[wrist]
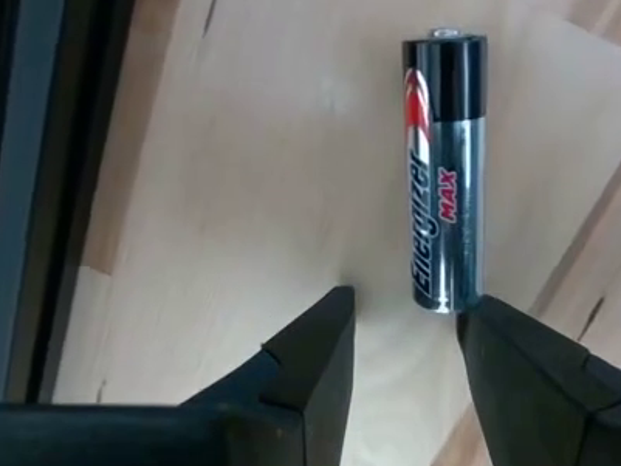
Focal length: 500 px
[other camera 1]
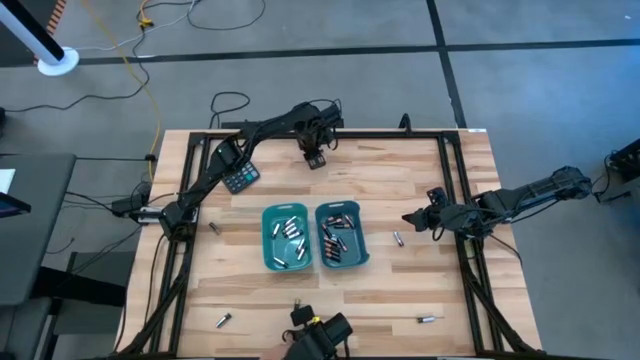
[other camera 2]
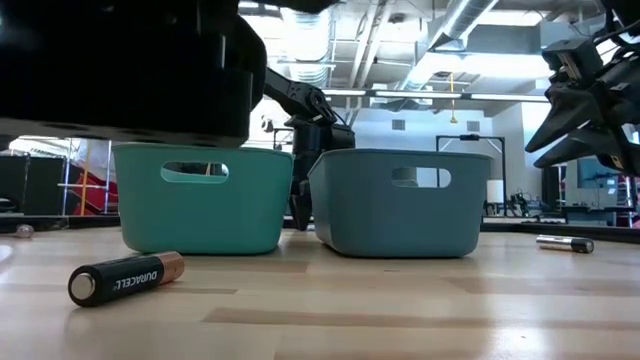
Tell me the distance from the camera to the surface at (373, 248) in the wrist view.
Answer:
3.9 inches
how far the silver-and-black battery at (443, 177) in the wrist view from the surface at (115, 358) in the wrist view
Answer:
3.3 inches
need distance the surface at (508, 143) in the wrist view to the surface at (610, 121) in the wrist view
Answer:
0.7 inches
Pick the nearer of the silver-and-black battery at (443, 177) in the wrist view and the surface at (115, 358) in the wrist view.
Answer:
the silver-and-black battery at (443, 177) in the wrist view
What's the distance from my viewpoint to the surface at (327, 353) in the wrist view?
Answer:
2.9 inches
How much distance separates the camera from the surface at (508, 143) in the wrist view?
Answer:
3.4 inches
